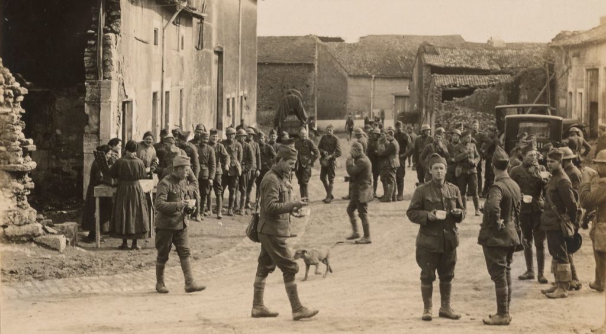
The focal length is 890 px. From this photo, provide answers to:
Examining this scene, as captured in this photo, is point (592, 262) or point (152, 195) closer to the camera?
point (592, 262)

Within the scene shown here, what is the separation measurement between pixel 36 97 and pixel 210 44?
12.1 m

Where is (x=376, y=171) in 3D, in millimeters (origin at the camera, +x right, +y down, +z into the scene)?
(1939, 118, 23531)

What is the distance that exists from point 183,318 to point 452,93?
122 ft

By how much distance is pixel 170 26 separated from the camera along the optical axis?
24688 mm

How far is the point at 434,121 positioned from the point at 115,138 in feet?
93.1

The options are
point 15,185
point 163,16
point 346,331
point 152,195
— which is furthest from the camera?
point 163,16

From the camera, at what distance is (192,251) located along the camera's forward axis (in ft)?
53.9

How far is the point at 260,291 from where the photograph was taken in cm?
1089

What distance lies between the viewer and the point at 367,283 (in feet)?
44.0

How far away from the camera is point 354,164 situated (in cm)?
1720

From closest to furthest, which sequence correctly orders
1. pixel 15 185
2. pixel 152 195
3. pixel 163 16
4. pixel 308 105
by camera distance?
pixel 15 185
pixel 152 195
pixel 163 16
pixel 308 105

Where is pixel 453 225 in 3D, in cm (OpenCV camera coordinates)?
(181, 70, 1070)

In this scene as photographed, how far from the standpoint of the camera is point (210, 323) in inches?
411

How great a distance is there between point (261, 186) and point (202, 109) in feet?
63.4

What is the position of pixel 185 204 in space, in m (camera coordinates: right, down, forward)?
(-1.63, 0.51, 12.34)

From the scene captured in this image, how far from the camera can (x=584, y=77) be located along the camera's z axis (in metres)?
35.2

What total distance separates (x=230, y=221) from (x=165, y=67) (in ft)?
19.0

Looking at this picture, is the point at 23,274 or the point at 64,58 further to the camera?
the point at 64,58

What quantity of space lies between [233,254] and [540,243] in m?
5.77

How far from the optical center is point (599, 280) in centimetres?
1255

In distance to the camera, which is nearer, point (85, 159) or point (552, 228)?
point (552, 228)

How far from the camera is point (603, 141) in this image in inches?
847
